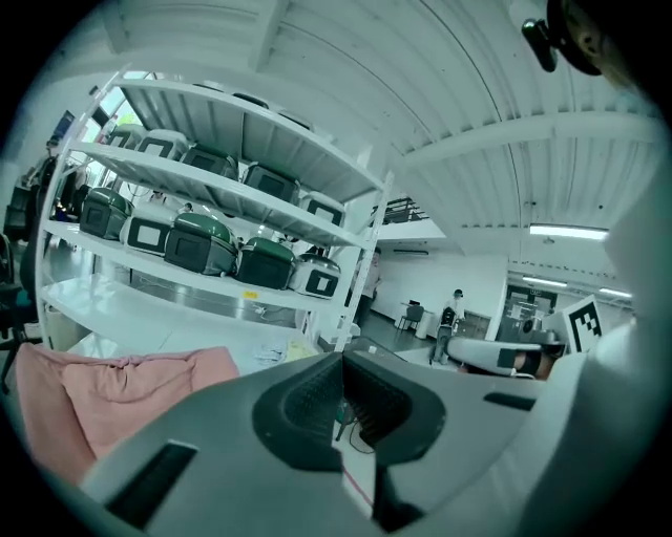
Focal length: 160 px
depth check: the surface at (440, 162) vs the surface at (437, 298), which is farther the surface at (437, 298)
What's the depth to the surface at (397, 342)? Roughly is fine. 3.0 meters
Of the two, the surface at (470, 301) and the surface at (328, 246), which is closest to the camera? the surface at (328, 246)
Give me the depth of the surface at (213, 279). Roughly is fine. 0.6 meters
Give me the depth of the surface at (240, 206). Roughly is fine. 0.9 meters
